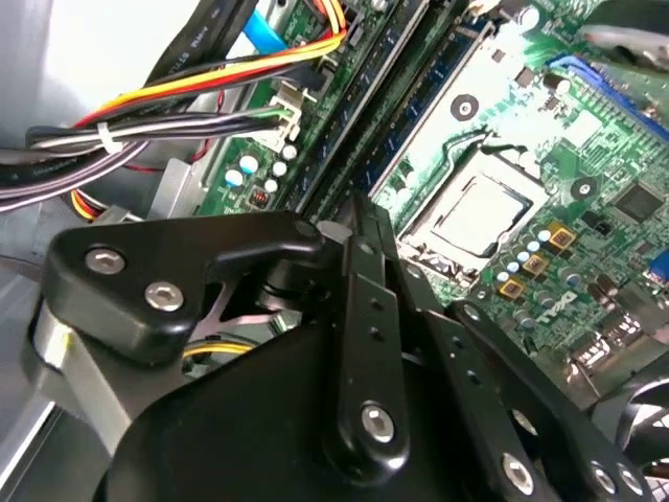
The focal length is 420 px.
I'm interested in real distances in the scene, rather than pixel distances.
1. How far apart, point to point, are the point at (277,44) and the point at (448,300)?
roughly 6.4 in
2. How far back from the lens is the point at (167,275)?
3.0 in or so.
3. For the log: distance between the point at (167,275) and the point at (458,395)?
About 2.3 in, straight-line.
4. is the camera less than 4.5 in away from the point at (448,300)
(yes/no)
no
